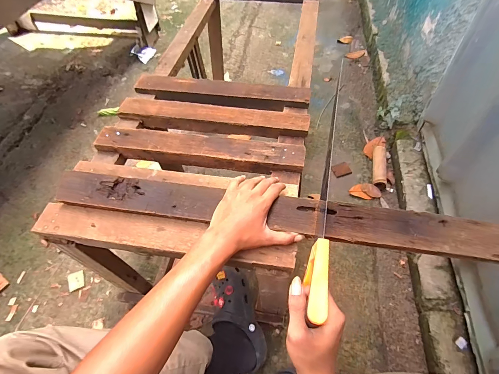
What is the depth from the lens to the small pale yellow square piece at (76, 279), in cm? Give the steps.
Opposite edges: (82, 270), (70, 292)
Real span across the view ≈ 7.9 cm
Span in the image = √((82 - 70)² + (292 - 270)²) = 25 px
Focal length ≈ 280 px
Distance from the camera = focal length × real span / span in the image = 280 × 7.9 / 25 = 88.5 cm
